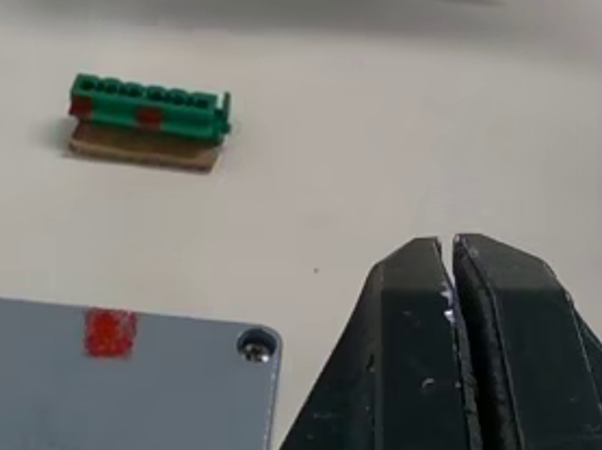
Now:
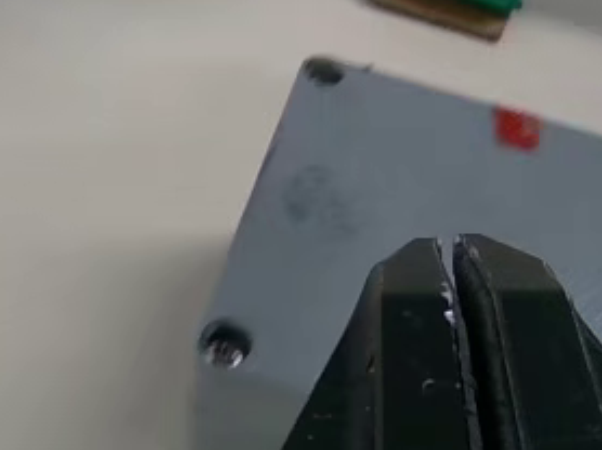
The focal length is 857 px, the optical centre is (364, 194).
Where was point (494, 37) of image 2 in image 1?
[206, 167]
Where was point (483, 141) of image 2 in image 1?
[72, 353]
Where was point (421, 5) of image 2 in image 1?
[125, 147]
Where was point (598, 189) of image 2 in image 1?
[191, 386]
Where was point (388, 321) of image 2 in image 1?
on the gripper
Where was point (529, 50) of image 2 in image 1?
[243, 174]
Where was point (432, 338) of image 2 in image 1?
on the gripper
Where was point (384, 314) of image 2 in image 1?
on the gripper
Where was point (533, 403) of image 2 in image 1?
on the gripper
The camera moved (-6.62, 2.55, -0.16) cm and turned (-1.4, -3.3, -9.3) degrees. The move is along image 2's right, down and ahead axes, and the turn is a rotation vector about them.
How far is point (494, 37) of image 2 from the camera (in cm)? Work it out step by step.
In image 1: (206, 167)
Lens distortion: small
With the camera's turn undone = (206, 167) rotated by (1.4, 3.3, 9.3) degrees = (264, 125)
Shift in x = 264 - 494 = -230 px
Pixels from centre = 264 - 364 = -100 px
Depth = (focal length * move right - pixels from centre * move ahead) / shift = (857 * (-6.62) - (-100) * (-0.16)) / (-230) = (-5673.34 - 16) / (-230) = -5689.34 / (-230) = 24.7 cm
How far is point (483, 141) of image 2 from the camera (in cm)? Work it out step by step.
In image 1: (72, 353)
Lens distortion: small
With the camera's turn undone = (72, 353) rotated by (1.4, 3.3, 9.3) degrees = (107, 285)
Shift in x = 107 - 483 = -376 px
Pixels from centre = 107 - 364 = -257 px
Depth = (focal length * move right - pixels from centre * move ahead) / shift = (857 * (-6.62) - (-257) * (-0.16)) / (-376) = (-5673.34 - 41.12) / (-376) = -5714.46 / (-376) = 15.2 cm
